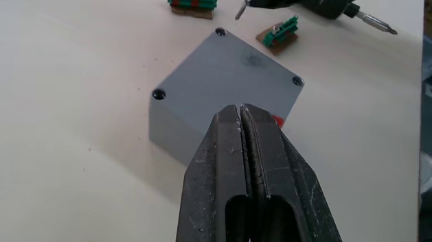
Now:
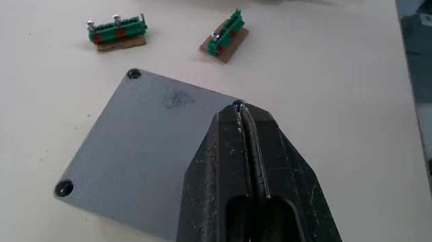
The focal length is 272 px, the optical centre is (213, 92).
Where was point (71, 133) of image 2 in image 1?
[139, 68]
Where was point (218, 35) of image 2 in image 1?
[276, 30]
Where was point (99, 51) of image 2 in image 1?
[173, 12]
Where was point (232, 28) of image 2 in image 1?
[288, 29]
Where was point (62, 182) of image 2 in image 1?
[158, 90]
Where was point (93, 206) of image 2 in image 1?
[180, 113]
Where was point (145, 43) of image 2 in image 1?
[211, 18]
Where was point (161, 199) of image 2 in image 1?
hidden
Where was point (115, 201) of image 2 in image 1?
[197, 115]
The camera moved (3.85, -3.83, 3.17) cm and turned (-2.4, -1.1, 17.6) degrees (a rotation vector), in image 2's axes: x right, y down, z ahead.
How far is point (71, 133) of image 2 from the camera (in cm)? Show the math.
Match in image 1: (139, 68)
Lens distortion: small
Corrected for the turn = (139, 68) rotated by (2.4, 1.1, -17.6) degrees = (139, 80)
Disparity in x = 139 - 71 = 68 px
Pixels from centre = 139 - 213 = -74 px
Depth = (focal length · move right - pixels from centre · move ahead) / disparity = (272 · 3.85 - (-74) · 3.17) / 68 = (1047.2 - (-234.58)) / 68 = 1281.78 / 68 = 18.8 cm
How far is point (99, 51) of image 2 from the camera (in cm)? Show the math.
Match in image 1: (173, 12)
Lens distortion: small
Corrected for the turn = (173, 12) rotated by (2.4, 1.1, -17.6) degrees = (154, 15)
Disparity in x = 154 - 99 = 55 px
Pixels from centre = 154 - 213 = -59 px
Depth = (focal length · move right - pixels from centre · move ahead) / disparity = (272 · 3.85 - (-59) · 3.17) / 55 = (1047.2 - (-187.03)) / 55 = 1234.23 / 55 = 22.4 cm
